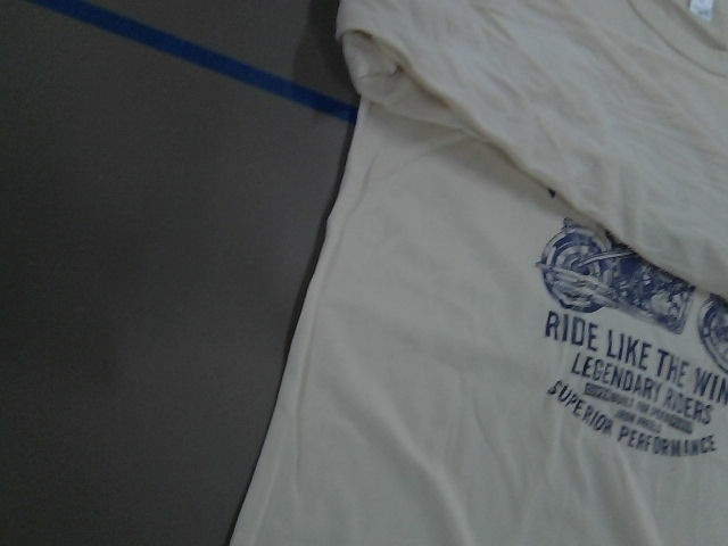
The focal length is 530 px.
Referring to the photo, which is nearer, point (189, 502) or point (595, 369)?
point (189, 502)

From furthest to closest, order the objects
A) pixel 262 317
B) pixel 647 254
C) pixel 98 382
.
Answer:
pixel 647 254
pixel 262 317
pixel 98 382

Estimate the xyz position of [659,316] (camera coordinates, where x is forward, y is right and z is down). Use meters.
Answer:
(0.332, 0.185, 0.026)

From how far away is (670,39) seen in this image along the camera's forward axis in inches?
14.56

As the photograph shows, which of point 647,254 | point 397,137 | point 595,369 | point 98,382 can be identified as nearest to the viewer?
point 98,382

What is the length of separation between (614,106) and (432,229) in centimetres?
15.9

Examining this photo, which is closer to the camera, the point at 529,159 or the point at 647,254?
the point at 529,159

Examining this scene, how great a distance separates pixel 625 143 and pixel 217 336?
0.896 feet

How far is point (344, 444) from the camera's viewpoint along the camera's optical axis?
0.254 meters

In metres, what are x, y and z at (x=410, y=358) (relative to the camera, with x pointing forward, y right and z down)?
(0.269, 0.023, 0.042)

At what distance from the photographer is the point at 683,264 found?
337mm

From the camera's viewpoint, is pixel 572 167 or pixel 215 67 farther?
pixel 572 167

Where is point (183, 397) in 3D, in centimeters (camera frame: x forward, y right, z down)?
(23.6, -8.1, 5.4)

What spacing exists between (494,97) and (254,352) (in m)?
0.197

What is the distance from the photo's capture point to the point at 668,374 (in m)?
0.327

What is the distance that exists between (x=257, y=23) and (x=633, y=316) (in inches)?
10.75

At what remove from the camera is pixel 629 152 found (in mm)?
333

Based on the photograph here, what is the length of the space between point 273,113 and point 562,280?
0.615 feet

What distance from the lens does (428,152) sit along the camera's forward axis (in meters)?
0.291

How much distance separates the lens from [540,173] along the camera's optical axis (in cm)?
30.5

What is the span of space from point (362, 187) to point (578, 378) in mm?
165

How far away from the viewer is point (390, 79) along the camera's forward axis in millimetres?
286

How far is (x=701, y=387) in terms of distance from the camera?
0.335 metres
